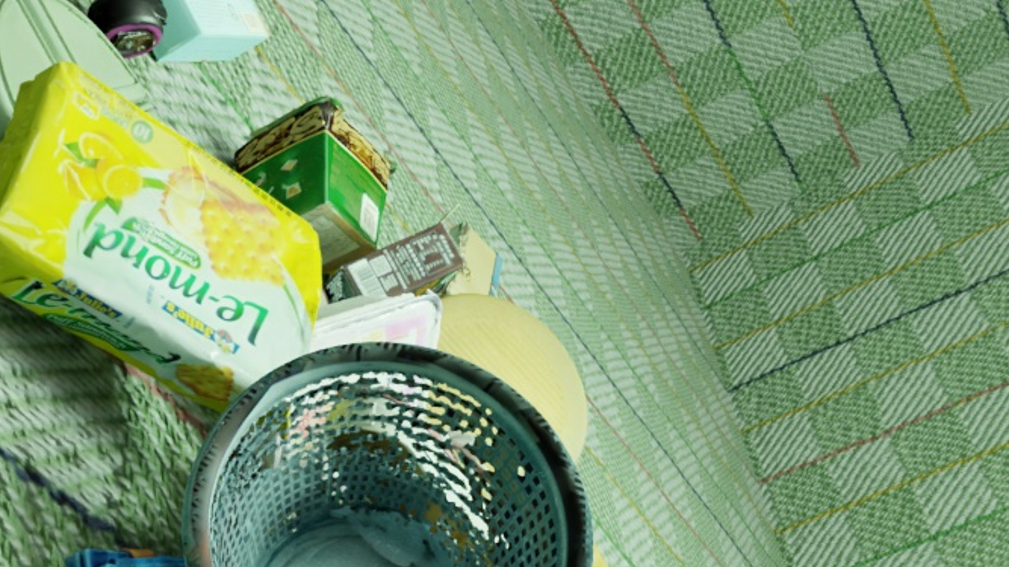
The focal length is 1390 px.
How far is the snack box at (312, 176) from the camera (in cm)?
120.9
